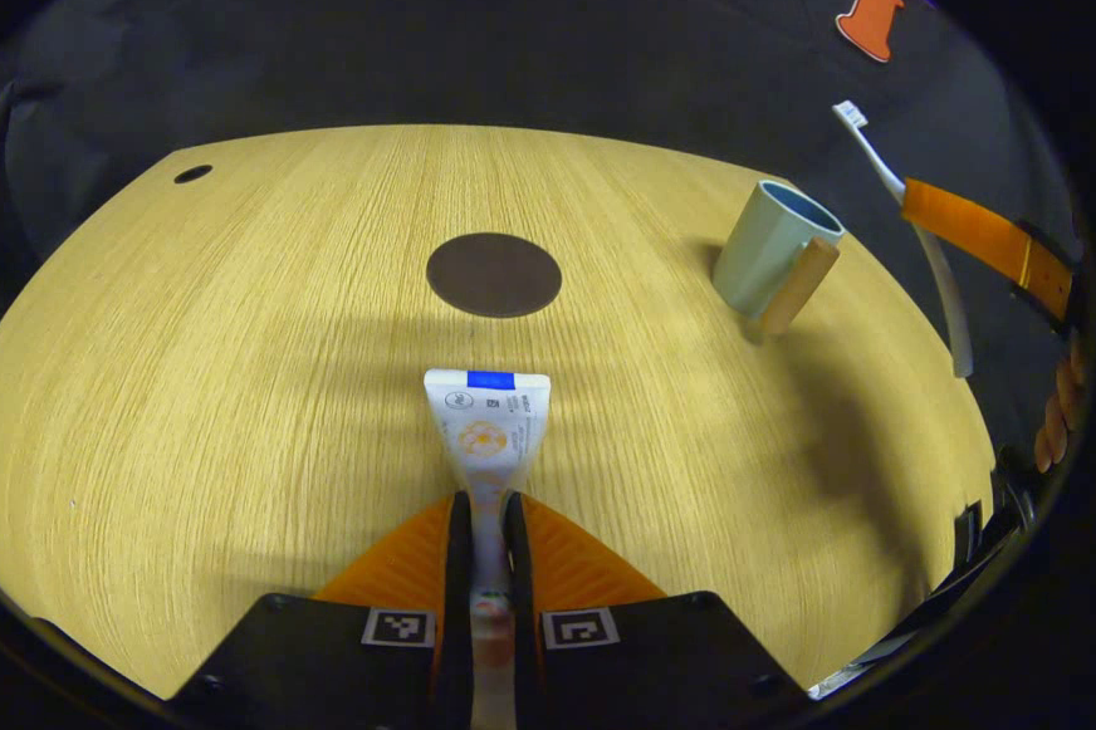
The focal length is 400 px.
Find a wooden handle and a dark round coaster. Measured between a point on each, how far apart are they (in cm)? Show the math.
Wooden handle: pixel (818, 255), depth ≈ 17.1 cm
Dark round coaster: pixel (494, 277), depth ≈ 25.8 cm
Difference across the image ≈ 18.8 cm
Depth difference = 25.8 − 17.1 = 8.7 cm
Straight-line distance = √(difference across the image² + depth difference²) = √(18.8² + 8.7²) = 20.7 cm
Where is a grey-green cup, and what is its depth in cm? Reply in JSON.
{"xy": [784, 217], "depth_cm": 19.6}
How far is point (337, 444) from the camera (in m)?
0.17
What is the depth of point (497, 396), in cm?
14.4
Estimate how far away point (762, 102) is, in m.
0.42
